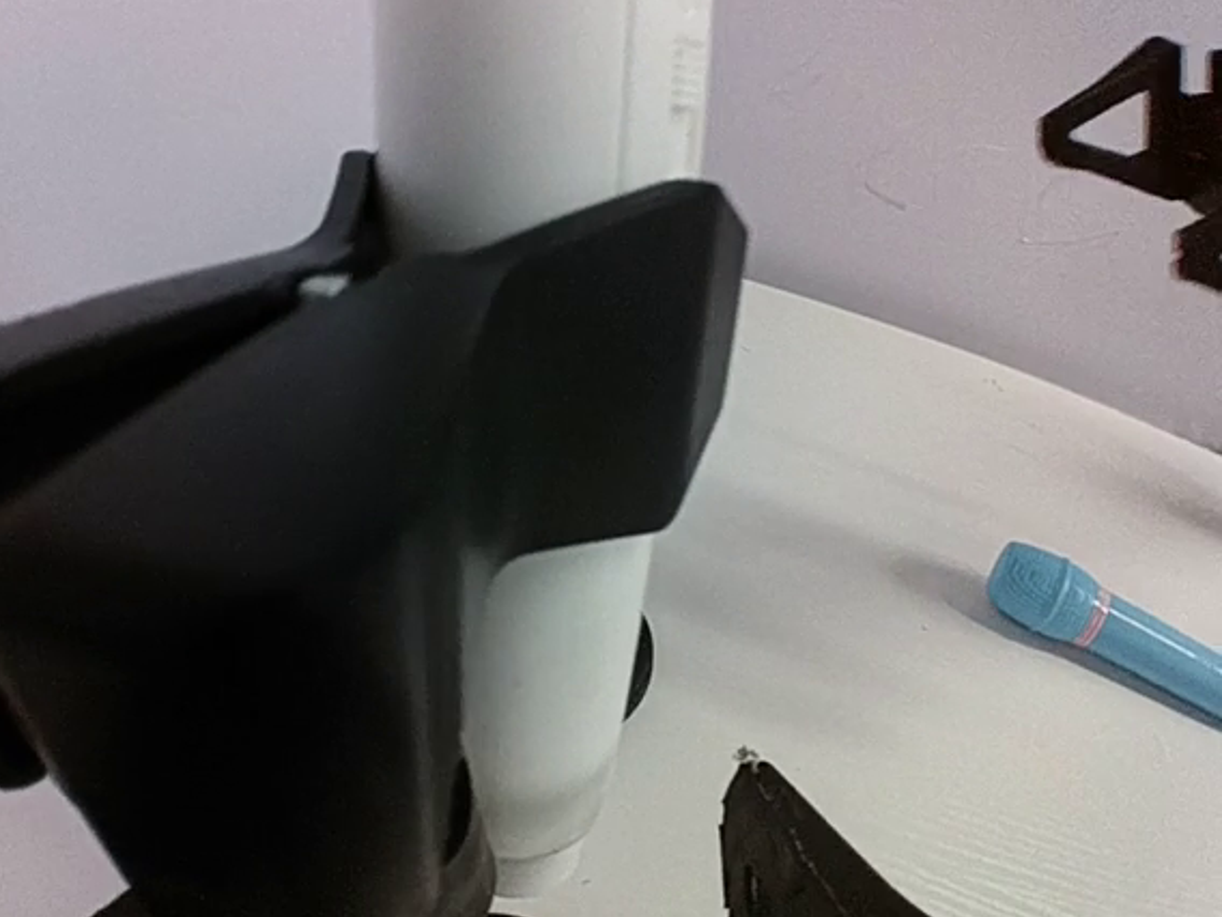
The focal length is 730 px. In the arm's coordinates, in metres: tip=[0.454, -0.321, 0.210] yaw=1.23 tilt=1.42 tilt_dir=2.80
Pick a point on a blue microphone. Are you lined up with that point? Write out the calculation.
Blue microphone: at (1042, 593)
Where the gripper would land if lowered straight down: (511, 810)
Offset right in the image ~ 0.286 m
Offset up in the image ~ 0.171 m
Image right, in the arm's axes = (cos(yaw), sin(yaw)) = (cos(1.23), sin(1.23)) = (0.334, 0.942)
Image up, in the arm's axes = (-sin(yaw), cos(yaw)) = (-0.942, 0.334)
Move = offset right * image right + offset up * image up = 0.286 * (0.334, 0.942) + 0.171 * (-0.942, 0.334) = (-0.066, 0.327) m
Target = tip + move = (0.454, -0.321) + (-0.066, 0.327) = (0.388, 0.006) m
Length of the move = sqrt((-0.066)**2 + 0.327**2) = 0.334 m
Lined up (within 0.02 m)? 0.334 >= 0.02, so no
